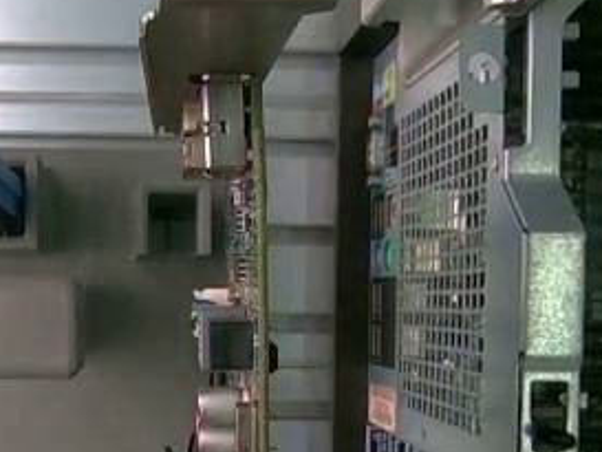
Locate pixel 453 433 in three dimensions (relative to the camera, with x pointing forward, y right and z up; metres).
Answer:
(0.281, 0.048, -0.066)

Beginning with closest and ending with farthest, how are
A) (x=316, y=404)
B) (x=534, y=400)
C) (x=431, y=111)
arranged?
1. (x=534, y=400)
2. (x=431, y=111)
3. (x=316, y=404)

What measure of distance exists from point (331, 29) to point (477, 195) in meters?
0.162

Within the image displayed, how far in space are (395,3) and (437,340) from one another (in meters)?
0.125

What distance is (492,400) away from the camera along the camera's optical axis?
0.253m

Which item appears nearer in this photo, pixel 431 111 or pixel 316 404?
pixel 431 111

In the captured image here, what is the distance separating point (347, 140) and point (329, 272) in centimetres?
5.9

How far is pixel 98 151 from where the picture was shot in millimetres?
385

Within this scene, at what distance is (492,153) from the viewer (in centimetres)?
26.4

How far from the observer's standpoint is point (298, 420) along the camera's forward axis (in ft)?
1.293

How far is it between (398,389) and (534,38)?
0.468ft

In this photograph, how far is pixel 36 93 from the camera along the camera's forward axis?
1.269 feet

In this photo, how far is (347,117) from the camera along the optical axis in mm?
391

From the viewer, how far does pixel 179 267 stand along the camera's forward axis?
386 millimetres

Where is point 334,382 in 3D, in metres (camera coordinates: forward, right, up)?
(0.382, 0.014, -0.069)

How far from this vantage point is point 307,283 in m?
0.400

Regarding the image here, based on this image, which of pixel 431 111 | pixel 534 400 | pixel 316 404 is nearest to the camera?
pixel 534 400

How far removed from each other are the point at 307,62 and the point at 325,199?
6.2 centimetres

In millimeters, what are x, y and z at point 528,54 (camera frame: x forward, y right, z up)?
(261, 62, 47)

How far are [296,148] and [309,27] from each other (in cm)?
5.5

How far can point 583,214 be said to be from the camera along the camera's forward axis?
1.324 feet

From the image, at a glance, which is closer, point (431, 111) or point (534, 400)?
point (534, 400)
